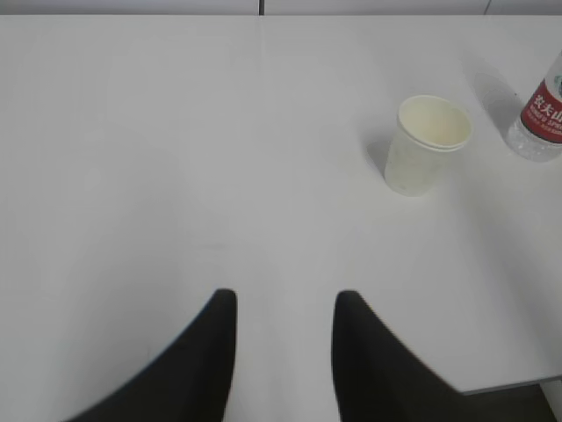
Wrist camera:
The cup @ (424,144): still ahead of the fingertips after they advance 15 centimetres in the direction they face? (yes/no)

yes

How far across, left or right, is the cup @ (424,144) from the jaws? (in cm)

12.3 centimetres right.

